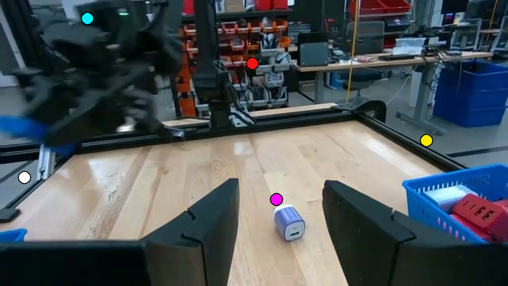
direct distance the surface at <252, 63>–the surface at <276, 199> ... 76 inches
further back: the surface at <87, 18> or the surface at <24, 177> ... the surface at <24, 177>
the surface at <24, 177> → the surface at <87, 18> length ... 16 inches
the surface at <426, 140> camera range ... 100 inches
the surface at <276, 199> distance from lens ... 16 inches
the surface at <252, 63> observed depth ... 85 inches
